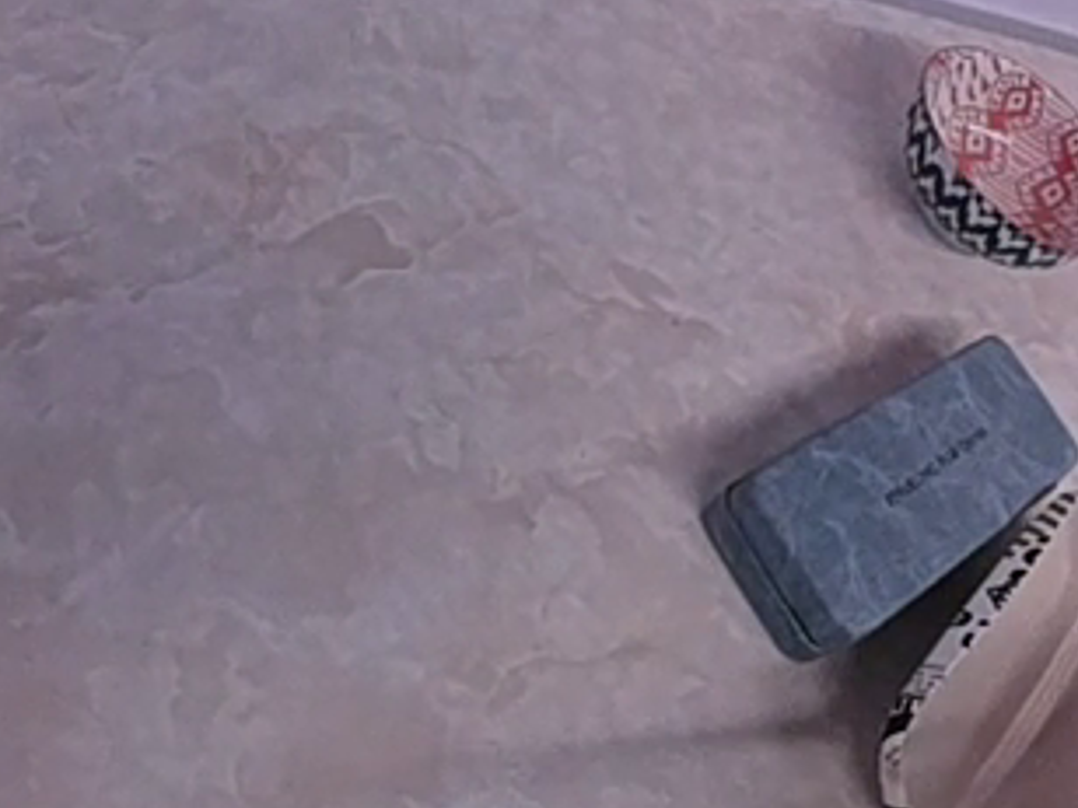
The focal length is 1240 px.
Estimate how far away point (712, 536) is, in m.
0.415
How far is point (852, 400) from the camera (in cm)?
47.8
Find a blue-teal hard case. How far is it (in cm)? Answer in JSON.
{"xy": [897, 494], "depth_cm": 41.4}
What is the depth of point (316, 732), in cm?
33.1
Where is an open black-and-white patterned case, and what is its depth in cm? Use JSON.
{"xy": [1044, 708], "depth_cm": 41.9}
